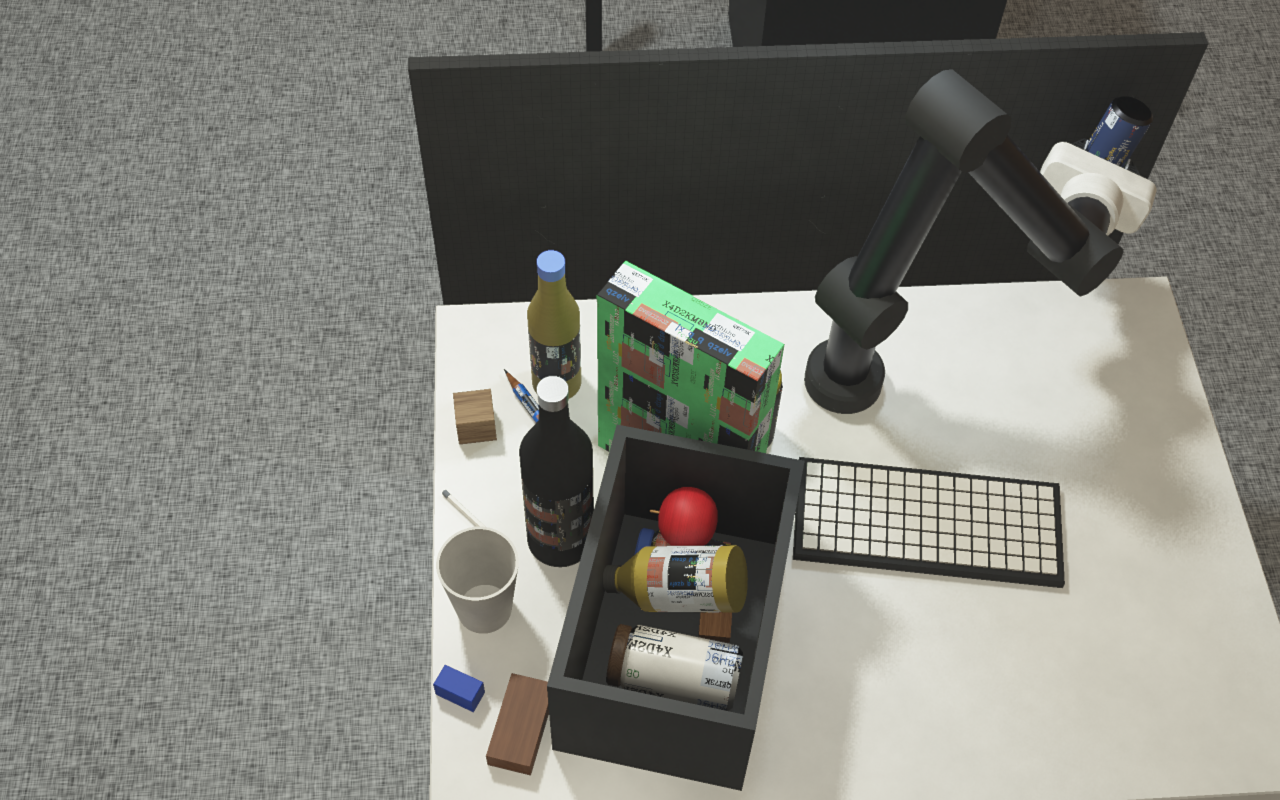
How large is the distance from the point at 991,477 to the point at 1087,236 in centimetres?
29.4

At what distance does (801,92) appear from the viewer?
1.818 m

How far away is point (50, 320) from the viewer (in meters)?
2.715

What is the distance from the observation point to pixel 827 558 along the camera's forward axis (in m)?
1.672

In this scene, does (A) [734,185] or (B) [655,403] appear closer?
(B) [655,403]

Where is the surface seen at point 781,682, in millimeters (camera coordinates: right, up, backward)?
(151, -302, -1604)

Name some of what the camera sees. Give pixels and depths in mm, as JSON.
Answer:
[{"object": "bottle", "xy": [554, 326], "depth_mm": 1673}, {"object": "block", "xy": [459, 688], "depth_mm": 1562}]

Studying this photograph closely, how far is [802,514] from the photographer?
5.580 ft

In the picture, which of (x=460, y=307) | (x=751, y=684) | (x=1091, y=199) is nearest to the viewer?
(x=751, y=684)

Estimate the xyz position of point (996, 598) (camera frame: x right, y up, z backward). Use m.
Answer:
(0.395, -0.220, -1.663)

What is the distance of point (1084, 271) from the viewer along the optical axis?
1659 mm

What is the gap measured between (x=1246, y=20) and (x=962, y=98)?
2.044 meters

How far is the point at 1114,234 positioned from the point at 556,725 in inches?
43.38

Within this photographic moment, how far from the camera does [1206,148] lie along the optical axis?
118.13 inches

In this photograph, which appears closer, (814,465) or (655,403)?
(655,403)

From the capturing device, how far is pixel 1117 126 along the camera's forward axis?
179.4 cm

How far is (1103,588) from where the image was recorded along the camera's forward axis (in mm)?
1672

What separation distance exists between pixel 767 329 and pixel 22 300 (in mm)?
1559
